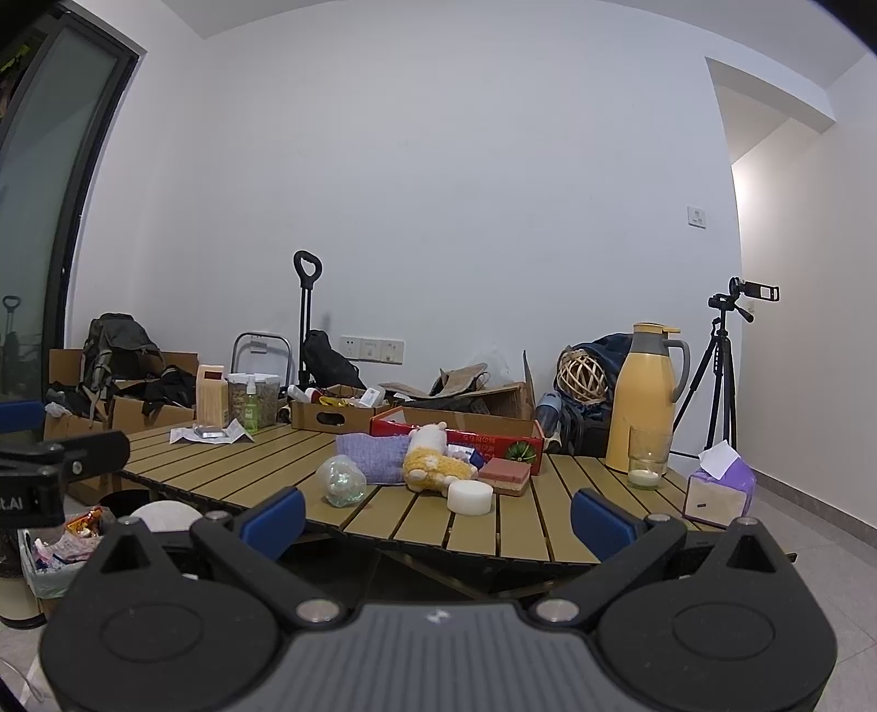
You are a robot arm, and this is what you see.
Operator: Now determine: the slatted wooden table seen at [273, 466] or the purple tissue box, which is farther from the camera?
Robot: Of the two, the slatted wooden table and the purple tissue box, the farther is the slatted wooden table.
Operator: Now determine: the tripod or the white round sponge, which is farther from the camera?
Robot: Of the two, the tripod and the white round sponge, the farther is the tripod.
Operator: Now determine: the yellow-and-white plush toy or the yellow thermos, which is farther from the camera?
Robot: Of the two, the yellow-and-white plush toy and the yellow thermos, the farther is the yellow thermos.
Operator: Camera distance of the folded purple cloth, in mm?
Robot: The folded purple cloth is at a depth of 605 millimetres.
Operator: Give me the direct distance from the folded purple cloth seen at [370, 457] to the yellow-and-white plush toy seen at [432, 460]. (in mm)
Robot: The 3D distance between the folded purple cloth and the yellow-and-white plush toy comes to 96 millimetres.
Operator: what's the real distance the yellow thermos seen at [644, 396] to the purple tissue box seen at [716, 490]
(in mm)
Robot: The Euclidean distance from the yellow thermos to the purple tissue box measures 295 millimetres.
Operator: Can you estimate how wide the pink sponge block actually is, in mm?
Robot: The real-world width of the pink sponge block is close to 81 millimetres.
